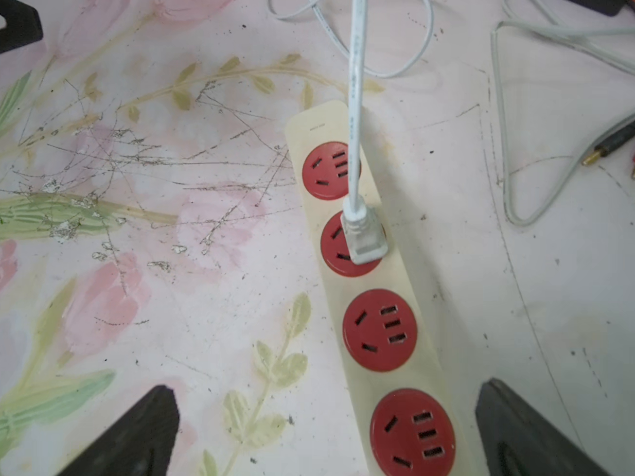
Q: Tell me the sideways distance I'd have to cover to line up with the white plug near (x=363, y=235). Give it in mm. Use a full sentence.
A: The side offset from the fingertips to the white plug near (x=363, y=235) works out to 19 millimetres to the right.
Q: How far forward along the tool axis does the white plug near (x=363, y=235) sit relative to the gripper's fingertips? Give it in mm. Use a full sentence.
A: The fingertips would draw even with the white plug near (x=363, y=235) after a forward move of 76 millimetres.
